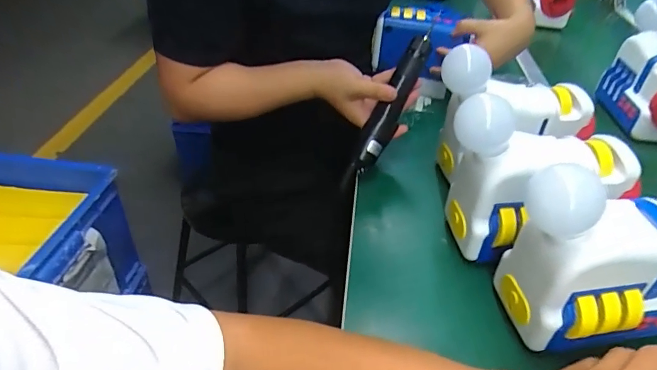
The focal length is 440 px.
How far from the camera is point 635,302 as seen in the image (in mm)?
375

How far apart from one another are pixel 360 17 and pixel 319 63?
0.525ft

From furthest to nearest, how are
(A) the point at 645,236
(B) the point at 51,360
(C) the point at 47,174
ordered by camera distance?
(C) the point at 47,174 → (A) the point at 645,236 → (B) the point at 51,360

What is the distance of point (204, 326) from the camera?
32.2 cm

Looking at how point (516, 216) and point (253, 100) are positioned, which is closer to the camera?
point (516, 216)

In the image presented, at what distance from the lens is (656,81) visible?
70.2 centimetres

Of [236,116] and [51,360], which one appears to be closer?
[51,360]

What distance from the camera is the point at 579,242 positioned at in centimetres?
35.1

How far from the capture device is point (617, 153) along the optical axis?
1.498 feet

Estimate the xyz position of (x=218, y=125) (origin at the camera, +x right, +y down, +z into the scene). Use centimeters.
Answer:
(-31.1, -17.1, 129.1)

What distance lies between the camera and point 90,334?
0.895ft

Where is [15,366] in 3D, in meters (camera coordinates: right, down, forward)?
(-0.153, 0.090, 0.227)

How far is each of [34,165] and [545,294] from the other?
0.92m

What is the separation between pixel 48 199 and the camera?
3.045 feet

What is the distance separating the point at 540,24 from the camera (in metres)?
1.17

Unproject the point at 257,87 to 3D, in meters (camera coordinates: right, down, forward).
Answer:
(-0.099, -0.140, 0.638)

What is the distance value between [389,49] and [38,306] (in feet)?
2.26

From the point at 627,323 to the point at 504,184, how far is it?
16.9 cm

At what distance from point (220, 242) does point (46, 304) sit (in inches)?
27.71

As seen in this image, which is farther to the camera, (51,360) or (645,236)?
(645,236)

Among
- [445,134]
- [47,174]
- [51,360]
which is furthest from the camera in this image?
[47,174]

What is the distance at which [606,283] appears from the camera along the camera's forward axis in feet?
1.20

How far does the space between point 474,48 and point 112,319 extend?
46.2 centimetres
